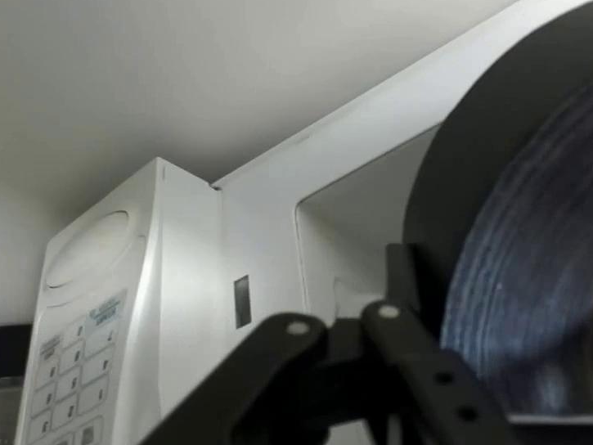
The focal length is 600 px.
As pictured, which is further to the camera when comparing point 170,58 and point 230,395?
point 170,58

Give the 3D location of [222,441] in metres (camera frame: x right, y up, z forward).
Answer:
(-0.010, -0.032, 0.089)

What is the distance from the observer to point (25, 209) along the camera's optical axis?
358mm

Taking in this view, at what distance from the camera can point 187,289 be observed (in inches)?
10.88

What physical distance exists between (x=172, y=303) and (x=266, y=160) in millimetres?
84

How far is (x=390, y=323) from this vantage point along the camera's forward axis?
117mm

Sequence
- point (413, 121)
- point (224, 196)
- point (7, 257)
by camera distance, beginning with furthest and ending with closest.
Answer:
point (7, 257) > point (224, 196) > point (413, 121)

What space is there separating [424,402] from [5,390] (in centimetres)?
40.0

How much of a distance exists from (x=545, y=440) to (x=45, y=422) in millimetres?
245

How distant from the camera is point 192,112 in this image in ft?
1.026

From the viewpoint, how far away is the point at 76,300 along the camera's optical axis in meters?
0.297

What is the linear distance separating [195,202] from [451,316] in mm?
203

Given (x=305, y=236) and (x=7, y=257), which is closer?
(x=305, y=236)

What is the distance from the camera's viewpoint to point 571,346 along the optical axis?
0.418ft

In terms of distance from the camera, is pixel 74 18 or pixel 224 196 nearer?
pixel 74 18

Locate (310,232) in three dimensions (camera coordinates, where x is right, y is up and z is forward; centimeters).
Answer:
(0.7, -0.5, 28.5)

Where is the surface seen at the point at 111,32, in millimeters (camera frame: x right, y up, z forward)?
(-78, 81, 268)

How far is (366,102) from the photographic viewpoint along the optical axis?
269mm

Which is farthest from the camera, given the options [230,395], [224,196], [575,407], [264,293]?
[224,196]

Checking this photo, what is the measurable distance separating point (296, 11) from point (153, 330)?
151mm

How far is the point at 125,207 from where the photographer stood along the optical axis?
0.989ft

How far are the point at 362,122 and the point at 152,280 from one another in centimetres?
11.5

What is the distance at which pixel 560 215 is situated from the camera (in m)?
0.116
